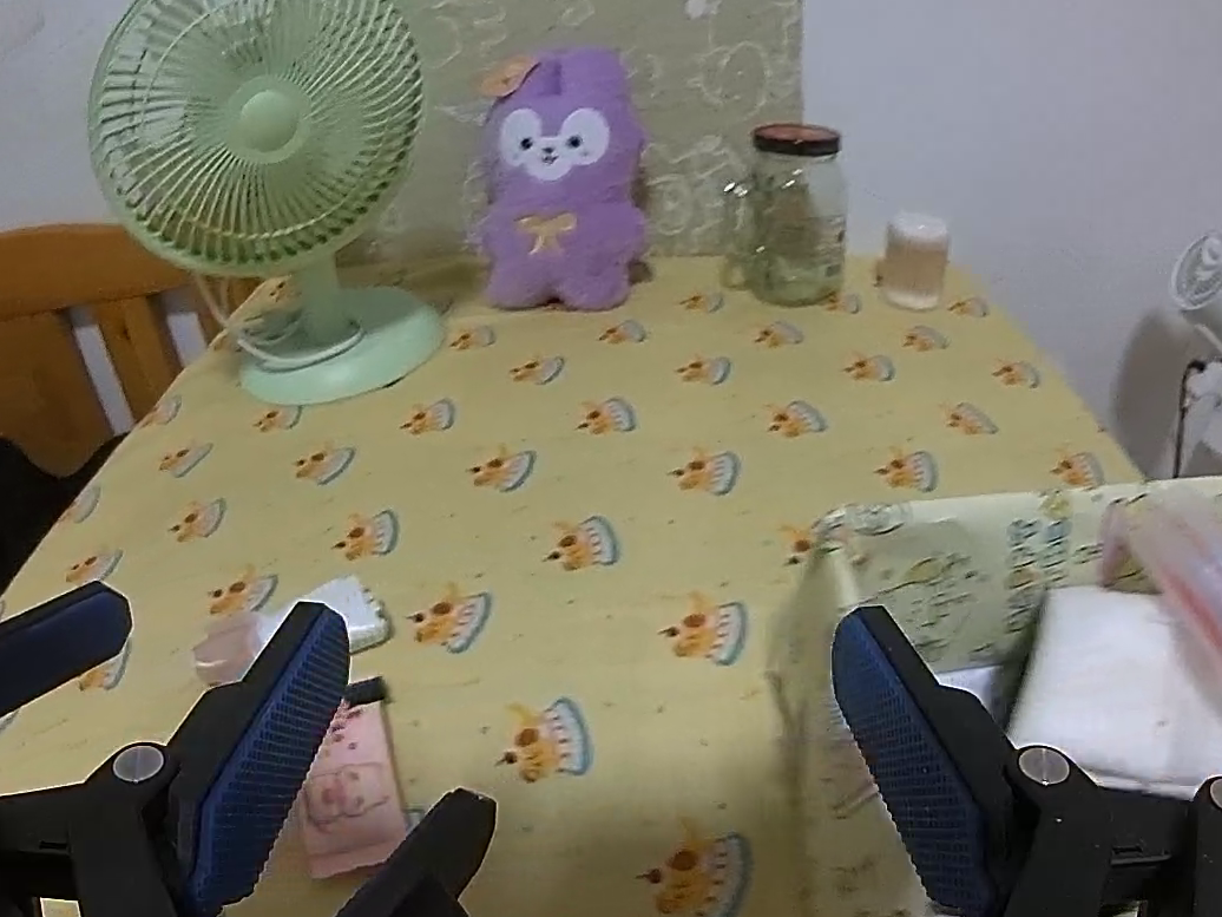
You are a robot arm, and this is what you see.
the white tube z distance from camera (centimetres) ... 30.5
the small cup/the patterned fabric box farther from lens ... small cup
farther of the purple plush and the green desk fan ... purple plush
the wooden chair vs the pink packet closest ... pink packet
